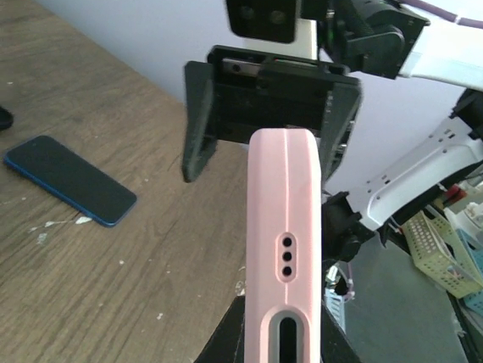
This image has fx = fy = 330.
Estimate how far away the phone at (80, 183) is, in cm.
38.7
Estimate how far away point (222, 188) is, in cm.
61.4
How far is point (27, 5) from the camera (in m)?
0.629
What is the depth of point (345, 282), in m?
0.635
